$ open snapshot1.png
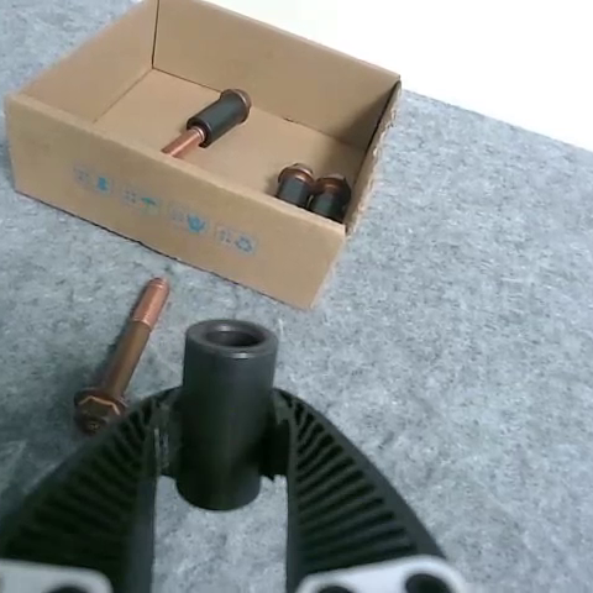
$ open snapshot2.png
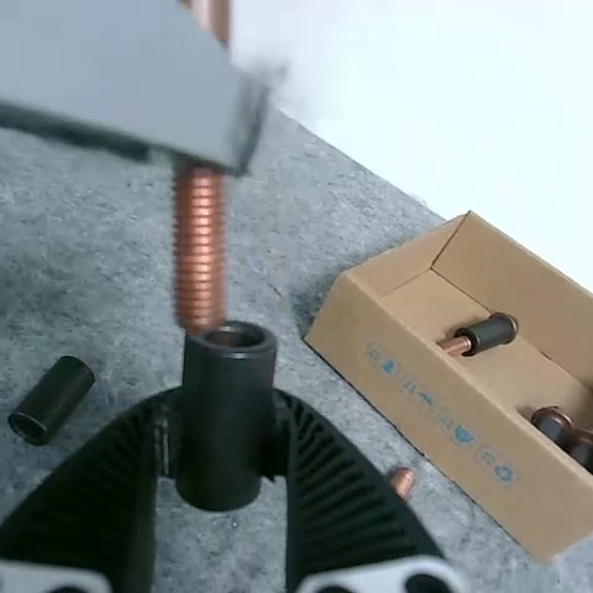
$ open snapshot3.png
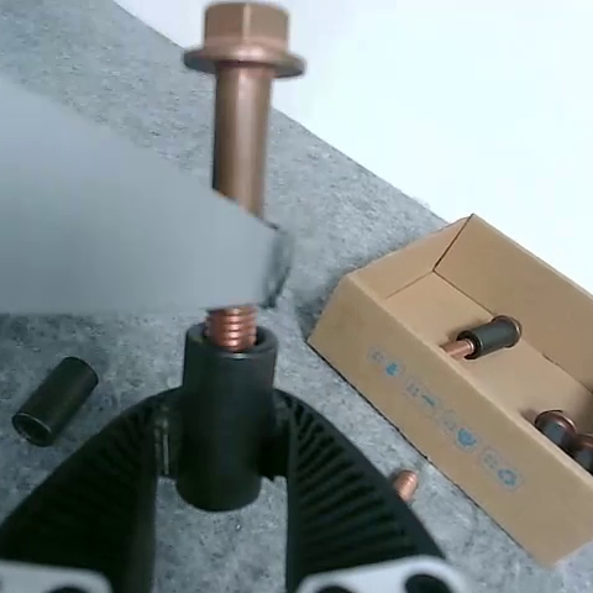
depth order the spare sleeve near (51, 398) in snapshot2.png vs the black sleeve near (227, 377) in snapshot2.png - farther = the spare sleeve
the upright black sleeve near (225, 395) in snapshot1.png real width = 2.0 centimeters
